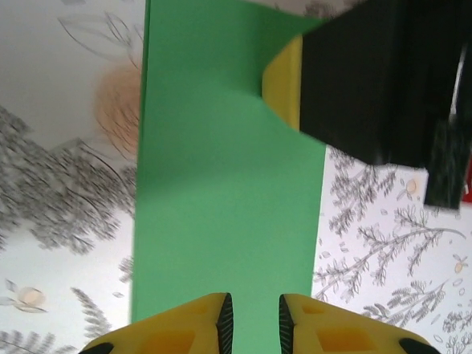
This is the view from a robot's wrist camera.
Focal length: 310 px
Robot self-check: advance 0.098 meters in gripper direction; still short of the paper located at column 223, row 185?
Answer: No.
In the gripper's own coordinates, how far up or down is the paper located at column 223, row 185 from its approach axis? In meters, please. Reply in plain English.
Answer: Estimate: 0.008 meters up.
How far is the paper located at column 223, row 185 displaced sideways from the gripper fingers? In meters, please. Reply in plain English.
Answer: Around 0.015 meters left.
